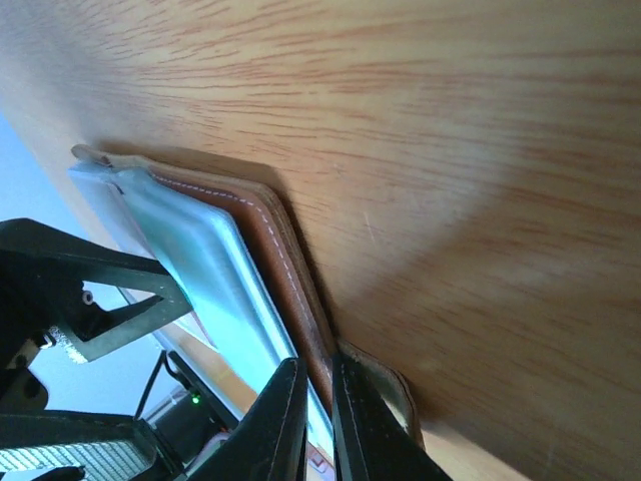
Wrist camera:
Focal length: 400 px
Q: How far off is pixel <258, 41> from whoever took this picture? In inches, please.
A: About 2.1 inches from the camera.
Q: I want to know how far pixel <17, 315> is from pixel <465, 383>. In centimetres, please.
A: Roughly 17.3 centimetres.
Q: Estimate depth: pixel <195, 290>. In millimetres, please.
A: Depth: 133 millimetres.
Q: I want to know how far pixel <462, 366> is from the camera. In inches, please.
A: 2.5 inches from the camera.
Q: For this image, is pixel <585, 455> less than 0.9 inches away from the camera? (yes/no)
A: no
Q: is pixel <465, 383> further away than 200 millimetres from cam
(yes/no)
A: no
